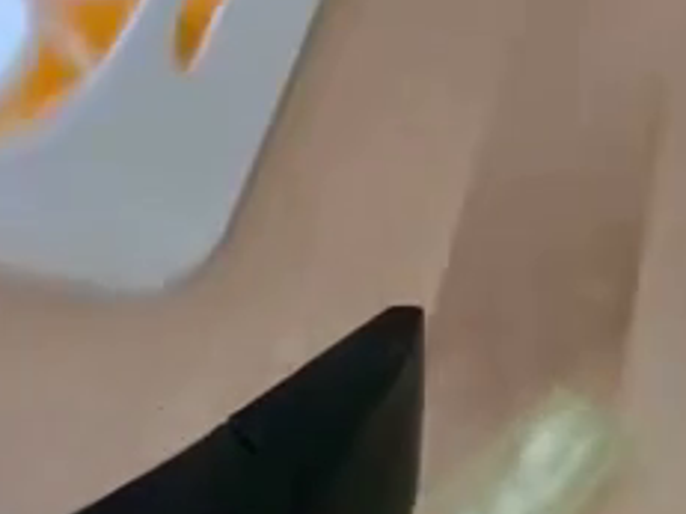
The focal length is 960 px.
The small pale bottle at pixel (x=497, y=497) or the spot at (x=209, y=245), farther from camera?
spot at (x=209, y=245)

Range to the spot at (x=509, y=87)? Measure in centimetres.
26.1

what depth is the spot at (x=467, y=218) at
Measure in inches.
9.7

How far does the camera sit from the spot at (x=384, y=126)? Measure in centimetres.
26.5

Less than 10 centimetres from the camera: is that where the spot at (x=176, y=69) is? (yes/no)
No

